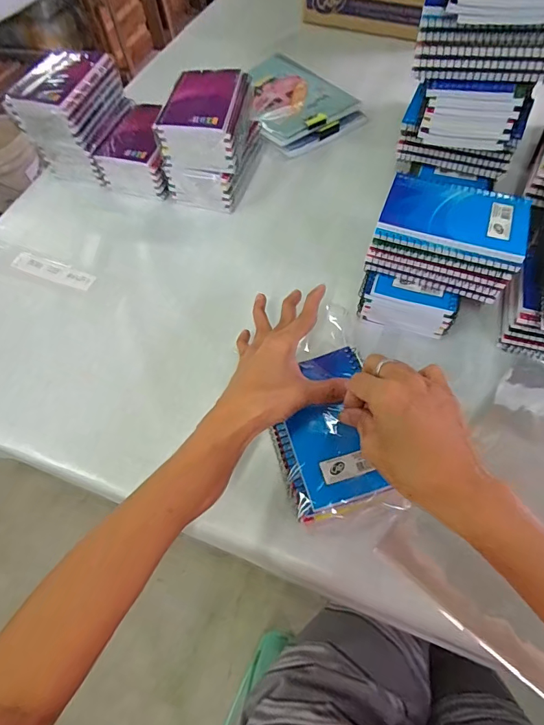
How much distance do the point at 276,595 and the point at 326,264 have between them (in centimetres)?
89.1

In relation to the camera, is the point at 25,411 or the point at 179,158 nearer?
the point at 25,411

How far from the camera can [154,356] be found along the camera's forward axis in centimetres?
47.2

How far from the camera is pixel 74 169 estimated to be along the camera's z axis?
63.2cm

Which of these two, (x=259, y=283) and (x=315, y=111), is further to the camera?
(x=315, y=111)

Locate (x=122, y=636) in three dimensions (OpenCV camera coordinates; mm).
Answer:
(-367, 671, 1034)

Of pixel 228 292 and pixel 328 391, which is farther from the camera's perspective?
pixel 228 292

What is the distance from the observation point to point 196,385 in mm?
453

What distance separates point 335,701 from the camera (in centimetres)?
41.2

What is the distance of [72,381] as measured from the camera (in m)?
0.47

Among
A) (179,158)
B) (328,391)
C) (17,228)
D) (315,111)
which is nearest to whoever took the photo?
(328,391)

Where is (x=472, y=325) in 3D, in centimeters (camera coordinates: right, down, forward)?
(22.0, -4.0, 46.3)

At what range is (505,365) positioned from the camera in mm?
432

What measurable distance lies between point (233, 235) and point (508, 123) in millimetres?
328

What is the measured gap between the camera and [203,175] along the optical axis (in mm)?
551

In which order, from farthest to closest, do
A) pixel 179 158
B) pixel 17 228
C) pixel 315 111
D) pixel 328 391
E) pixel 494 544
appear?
1. pixel 315 111
2. pixel 17 228
3. pixel 179 158
4. pixel 328 391
5. pixel 494 544

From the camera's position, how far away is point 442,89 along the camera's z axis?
1.391ft

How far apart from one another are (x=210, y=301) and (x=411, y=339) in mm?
237

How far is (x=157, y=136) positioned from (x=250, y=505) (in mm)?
446

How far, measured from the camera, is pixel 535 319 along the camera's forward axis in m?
0.40

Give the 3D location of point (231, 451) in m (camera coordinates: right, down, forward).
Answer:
(-0.030, 0.067, 0.317)

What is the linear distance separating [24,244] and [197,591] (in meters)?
0.92

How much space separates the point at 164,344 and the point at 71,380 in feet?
0.35
